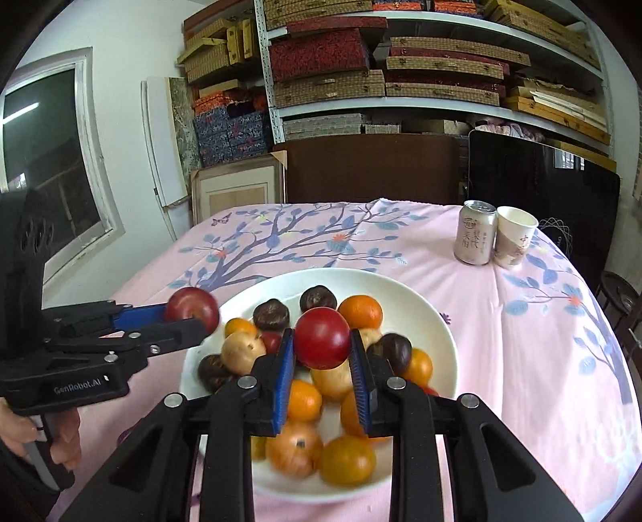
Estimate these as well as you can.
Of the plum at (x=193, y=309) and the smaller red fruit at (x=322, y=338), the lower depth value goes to the smaller red fruit.
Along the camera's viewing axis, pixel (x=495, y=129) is 0.778 meters out.
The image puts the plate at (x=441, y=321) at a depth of 0.215 meters.
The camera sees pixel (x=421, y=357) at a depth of 0.182 meters.
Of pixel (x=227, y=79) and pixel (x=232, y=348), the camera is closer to pixel (x=232, y=348).
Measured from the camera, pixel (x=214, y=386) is 0.189 meters away.
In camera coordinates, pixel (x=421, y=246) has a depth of 0.397 meters.
